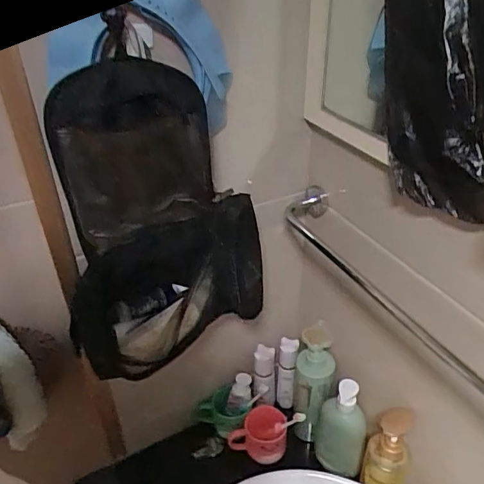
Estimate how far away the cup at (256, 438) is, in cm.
87.8
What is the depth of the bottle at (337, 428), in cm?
81.8
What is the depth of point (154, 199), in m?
0.55
